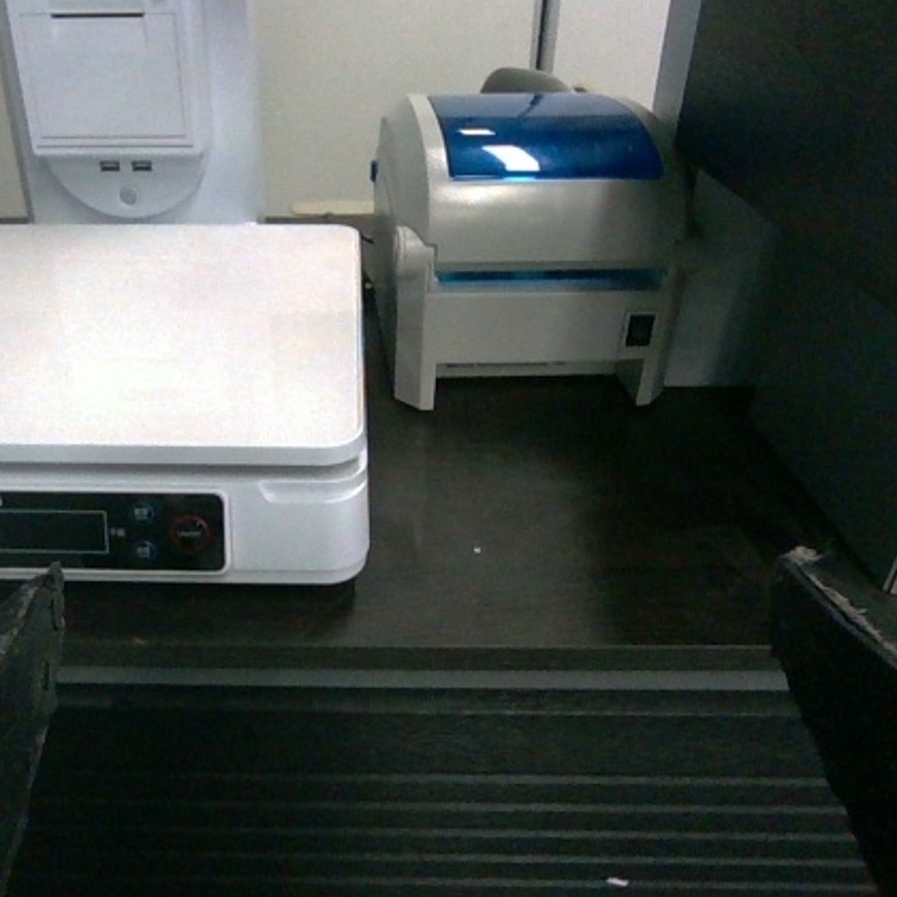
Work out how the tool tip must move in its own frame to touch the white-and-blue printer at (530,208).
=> Right 9.9 cm, down 8.1 cm, forward 40.7 cm
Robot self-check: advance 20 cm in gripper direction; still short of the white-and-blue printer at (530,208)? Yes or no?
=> Yes
